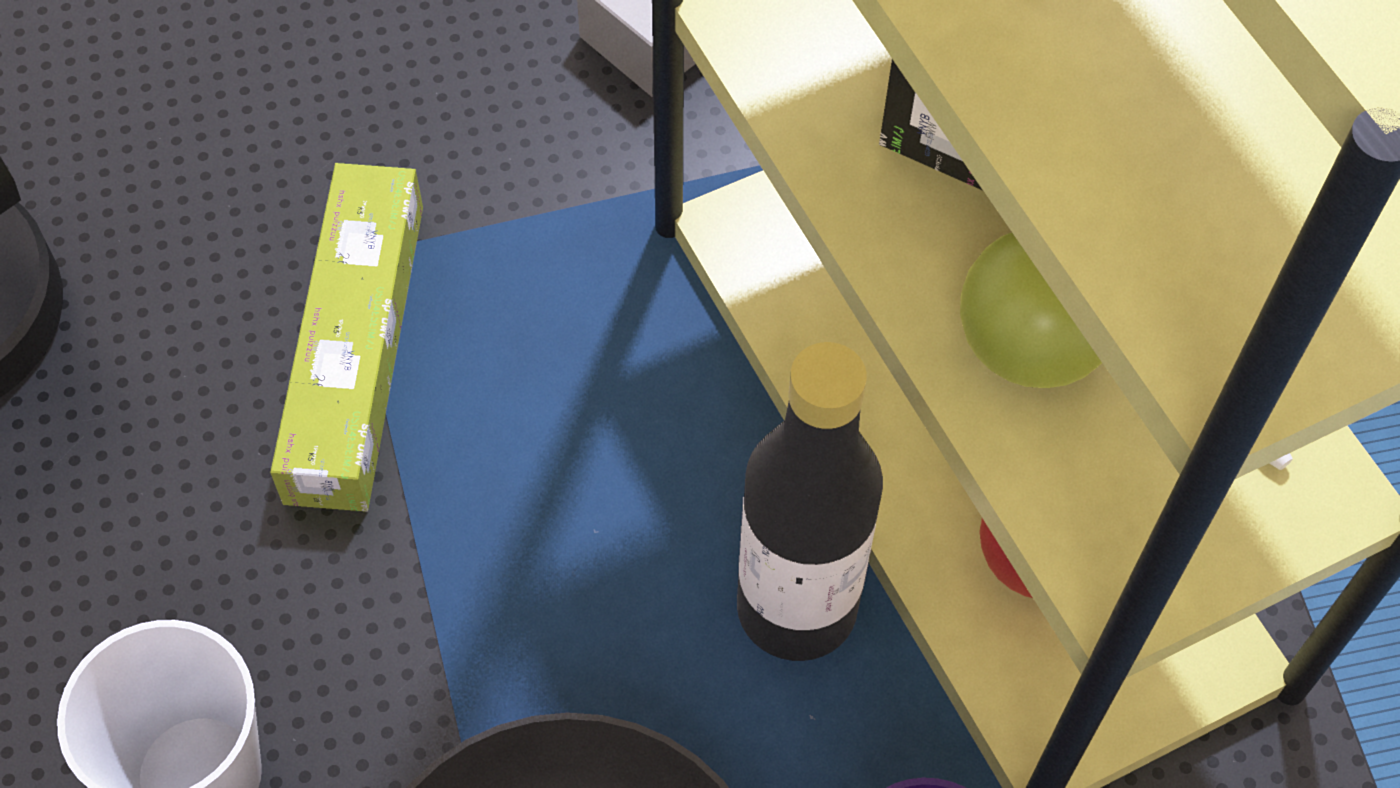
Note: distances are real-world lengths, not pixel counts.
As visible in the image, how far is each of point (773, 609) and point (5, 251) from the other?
44.9cm

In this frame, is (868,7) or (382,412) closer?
(868,7)

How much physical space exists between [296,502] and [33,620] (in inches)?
5.46

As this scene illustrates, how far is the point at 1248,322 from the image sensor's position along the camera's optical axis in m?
0.642

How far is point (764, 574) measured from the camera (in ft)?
2.963

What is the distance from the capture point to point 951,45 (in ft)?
2.281

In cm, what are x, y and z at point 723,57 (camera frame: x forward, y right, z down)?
(91.3, 1.1, -15.4)

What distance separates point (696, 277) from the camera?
3.550ft

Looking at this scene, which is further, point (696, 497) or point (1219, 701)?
point (696, 497)

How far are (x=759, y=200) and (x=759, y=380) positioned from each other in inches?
4.10

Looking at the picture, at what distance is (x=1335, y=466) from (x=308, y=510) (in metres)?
0.500

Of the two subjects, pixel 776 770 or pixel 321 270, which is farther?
pixel 321 270

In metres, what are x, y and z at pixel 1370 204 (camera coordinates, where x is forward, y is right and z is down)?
(0.474, 0.159, -0.045)

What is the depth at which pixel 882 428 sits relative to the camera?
1.020m

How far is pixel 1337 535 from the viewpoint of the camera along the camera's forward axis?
0.800 metres

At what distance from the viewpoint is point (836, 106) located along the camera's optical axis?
2.953 feet

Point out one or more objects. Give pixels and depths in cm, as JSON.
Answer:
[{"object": "bottle", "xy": [809, 512], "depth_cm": 84.3}]

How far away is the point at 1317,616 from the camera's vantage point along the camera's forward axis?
75.90 inches
